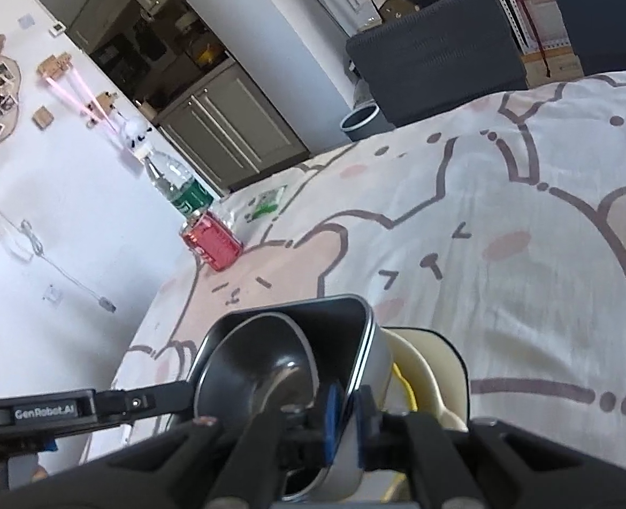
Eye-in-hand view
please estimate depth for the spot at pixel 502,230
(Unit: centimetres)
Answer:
approx. 35.9cm
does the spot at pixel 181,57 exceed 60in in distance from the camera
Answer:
yep
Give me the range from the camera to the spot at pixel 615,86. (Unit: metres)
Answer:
approx. 0.385m
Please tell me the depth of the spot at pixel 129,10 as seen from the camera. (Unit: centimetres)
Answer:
approx. 223.4cm
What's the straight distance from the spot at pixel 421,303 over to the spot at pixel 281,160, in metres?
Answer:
approx. 2.535m
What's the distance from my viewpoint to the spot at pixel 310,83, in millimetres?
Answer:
approx. 2180mm
